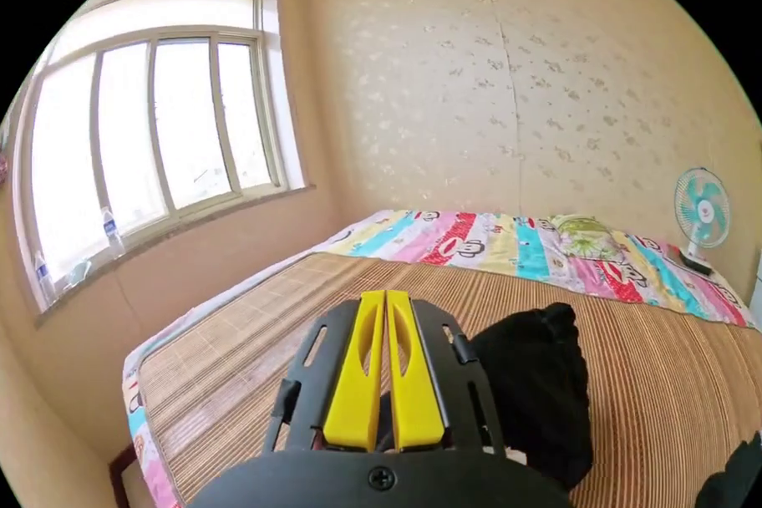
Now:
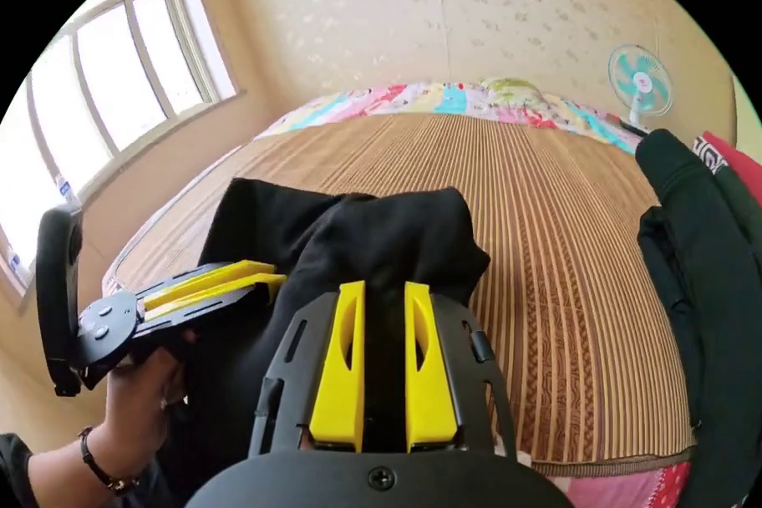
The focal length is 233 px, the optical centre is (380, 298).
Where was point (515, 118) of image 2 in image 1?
[597, 282]
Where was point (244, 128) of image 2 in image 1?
[306, 225]
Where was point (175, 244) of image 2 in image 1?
[215, 403]
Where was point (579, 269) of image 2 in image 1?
out of view
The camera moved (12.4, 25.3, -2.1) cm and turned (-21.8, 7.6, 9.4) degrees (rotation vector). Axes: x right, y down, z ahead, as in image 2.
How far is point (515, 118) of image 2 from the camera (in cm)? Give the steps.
Same point in image 1: (597, 282)
Lens distortion: too large to triangulate
Depth: about 57.2 cm
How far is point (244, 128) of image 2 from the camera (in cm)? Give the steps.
Same point in image 1: (306, 225)
Lens distortion: too large to triangulate
Depth: about 124.0 cm
